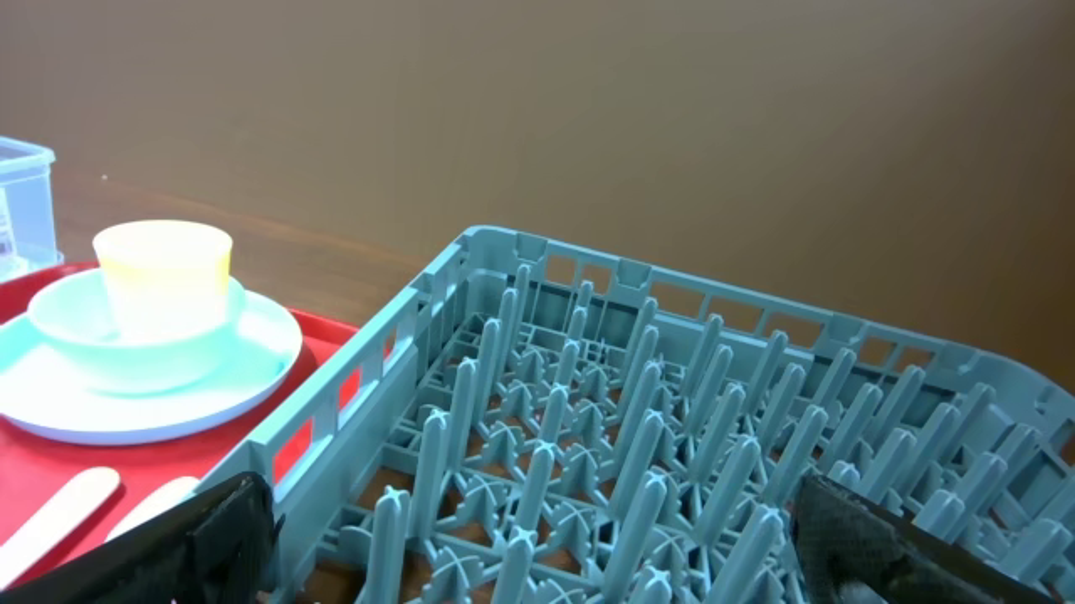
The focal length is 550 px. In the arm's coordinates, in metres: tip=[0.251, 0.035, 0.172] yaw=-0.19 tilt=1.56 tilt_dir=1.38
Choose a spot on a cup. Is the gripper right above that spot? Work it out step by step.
Cup: at (163, 267)
Where the gripper would land: below the image
Gap right in the image ≈ -0.210 m
Gap up in the image ≈ 0.232 m
Image right, in the arm's axes = (cos(yaw), sin(yaw)) = (cos(-0.19), sin(-0.19)) = (0.982, -0.189)
Image up, in the arm's axes = (-sin(yaw), cos(yaw)) = (0.189, 0.982)
Move = gap right * image right + gap up * image up = -0.210 * (0.982, -0.189) + 0.232 * (0.189, 0.982) = (-0.162, 0.268) m
Goal = tip + move = (0.251, 0.035) + (-0.162, 0.268) = (0.089, 0.303) m
Length of the move = sqrt((-0.162)^2 + 0.268^2) = 0.313 m
Lined up (within 0.02 m)? 0.313 >= 0.02, so no
